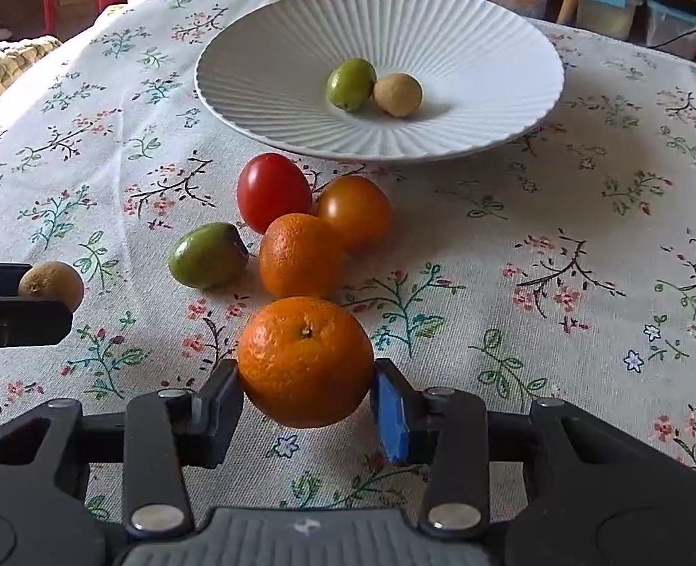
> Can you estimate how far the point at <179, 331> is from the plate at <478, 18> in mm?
265 millimetres.
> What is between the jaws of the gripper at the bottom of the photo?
An orange citrus fruit that looks like a mandarin is between its jaws.
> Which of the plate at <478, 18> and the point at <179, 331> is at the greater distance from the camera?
The plate at <478, 18>.
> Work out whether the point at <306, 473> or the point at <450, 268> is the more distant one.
The point at <450, 268>.
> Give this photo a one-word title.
Fruit
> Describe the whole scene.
A table is covered with a pale cloth printed with small flowers and leafy sprigs, and a white ribbed dish sits toward the back with a green and a tan round item in it. In front of the dish are several small red, orange and green fruits. A dark gripper reaches in from the bottom around an orange citrus fruit, and part of another dark gripper with a tan round item shows at the left edge.
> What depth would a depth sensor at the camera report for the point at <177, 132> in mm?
279 millimetres.
